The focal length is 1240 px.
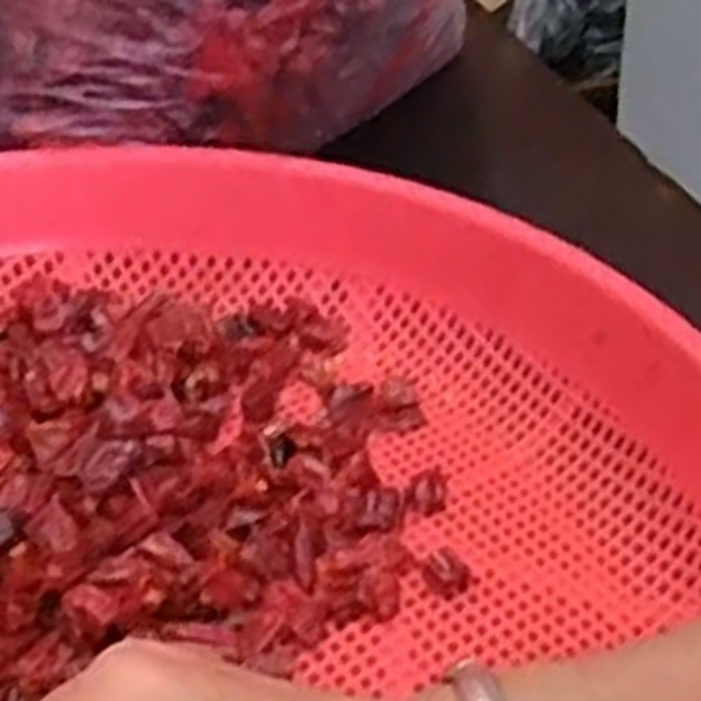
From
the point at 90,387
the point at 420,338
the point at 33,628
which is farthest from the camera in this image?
the point at 420,338

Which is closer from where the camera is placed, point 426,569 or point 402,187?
point 426,569

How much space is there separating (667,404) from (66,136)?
0.29 metres

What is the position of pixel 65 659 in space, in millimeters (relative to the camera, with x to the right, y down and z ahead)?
(-89, 96, 403)

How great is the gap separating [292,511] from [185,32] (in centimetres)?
22.1

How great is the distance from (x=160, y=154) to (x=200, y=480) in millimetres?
171

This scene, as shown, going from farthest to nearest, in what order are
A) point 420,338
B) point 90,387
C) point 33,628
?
1. point 420,338
2. point 90,387
3. point 33,628

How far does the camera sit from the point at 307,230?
1.797 ft

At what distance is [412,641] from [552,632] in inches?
1.83

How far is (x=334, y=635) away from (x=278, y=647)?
1.9cm

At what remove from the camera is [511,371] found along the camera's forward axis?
506mm

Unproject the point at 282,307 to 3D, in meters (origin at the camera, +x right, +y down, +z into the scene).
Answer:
(-0.030, -0.019, 0.556)

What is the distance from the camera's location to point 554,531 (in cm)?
45.2

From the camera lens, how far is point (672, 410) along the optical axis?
43.8cm

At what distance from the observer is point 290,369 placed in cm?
52.4

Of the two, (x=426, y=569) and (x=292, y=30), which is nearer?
(x=426, y=569)

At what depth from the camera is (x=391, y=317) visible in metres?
0.54

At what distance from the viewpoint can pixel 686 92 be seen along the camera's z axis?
133.2 centimetres

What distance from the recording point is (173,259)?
56.9 centimetres

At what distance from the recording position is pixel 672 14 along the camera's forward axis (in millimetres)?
1280

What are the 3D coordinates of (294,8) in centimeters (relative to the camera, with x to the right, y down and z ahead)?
(-2.5, -15.3, 54.9)

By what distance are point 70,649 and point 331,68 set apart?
30.2cm
